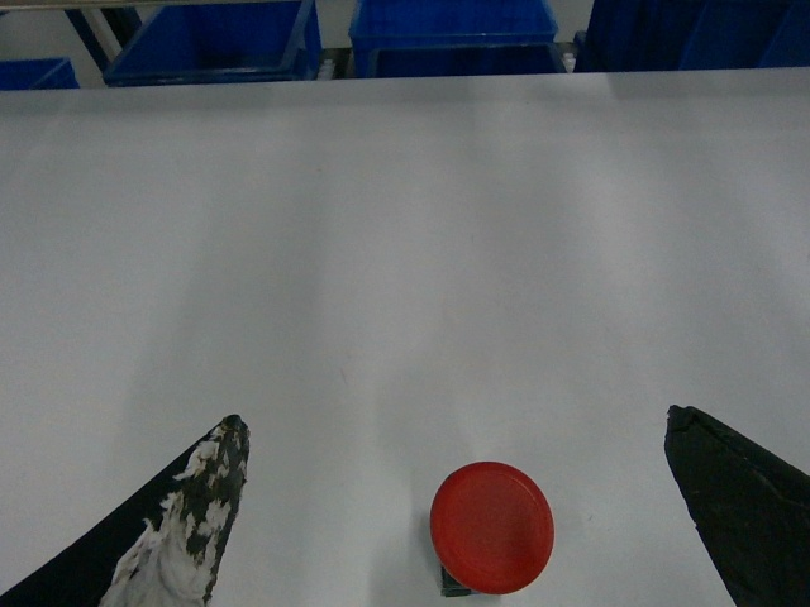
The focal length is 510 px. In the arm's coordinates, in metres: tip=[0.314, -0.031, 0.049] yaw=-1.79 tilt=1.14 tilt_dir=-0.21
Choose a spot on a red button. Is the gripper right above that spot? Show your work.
Red button: at (491, 526)
Spot straight below the gripper: (453, 516)
Gap right in the picture ≈ 0.012 m
Gap up in the picture ≈ -0.003 m
Picture right, in the arm's axes = (cos(yaw), sin(yaw)) = (cos(-1.79), sin(-1.79)) = (-0.217, -0.976)
Picture up, in the arm's axes = (-sin(yaw), cos(yaw)) = (0.976, -0.217)
Move = gap right × picture right + gap up × picture up = 0.012 × (-0.217, -0.976) + (-0.003) × (0.976, -0.217) = (-0.006, -0.011) m
Goal = tip + move = (0.314, -0.031) + (-0.006, -0.011) = (0.308, -0.042) m
Length of the move = √((-0.006)² + (-0.011)²) = 0.013 m
Lined up (within 0.02 m)? 0.013 < 0.02, so yes
